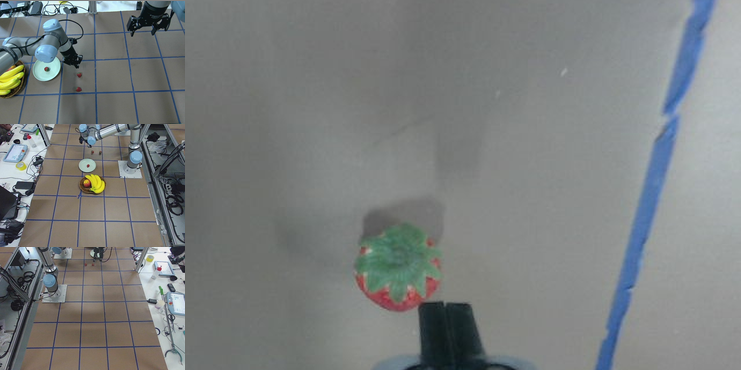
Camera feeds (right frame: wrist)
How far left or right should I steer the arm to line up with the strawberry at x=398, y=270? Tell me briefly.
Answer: Roughly 0.016 m left for the strawberry at x=398, y=270.
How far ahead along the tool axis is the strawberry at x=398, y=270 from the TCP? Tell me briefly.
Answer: Around 0.046 m forward.
